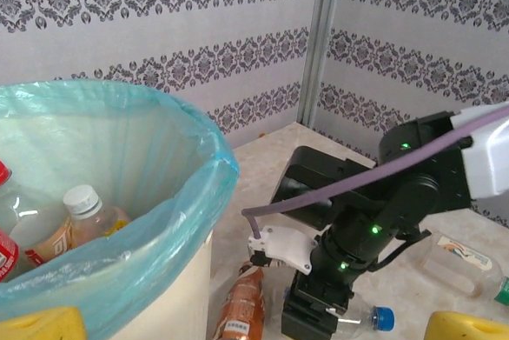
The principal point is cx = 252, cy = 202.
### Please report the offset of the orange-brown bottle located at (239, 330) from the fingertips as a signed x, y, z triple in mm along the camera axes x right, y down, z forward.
-16, 113, 299

